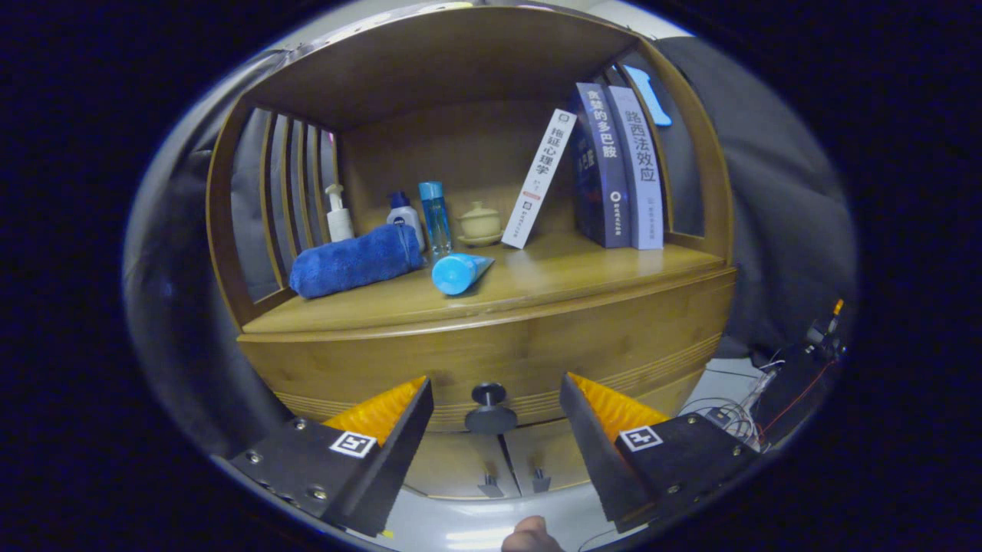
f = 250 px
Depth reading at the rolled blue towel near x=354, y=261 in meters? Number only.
0.251
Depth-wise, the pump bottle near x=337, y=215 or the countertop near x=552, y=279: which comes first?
countertop
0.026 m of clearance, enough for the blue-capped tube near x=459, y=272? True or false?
false
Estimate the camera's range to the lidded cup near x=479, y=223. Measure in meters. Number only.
0.390
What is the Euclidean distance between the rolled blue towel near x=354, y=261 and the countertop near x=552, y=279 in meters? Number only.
0.215
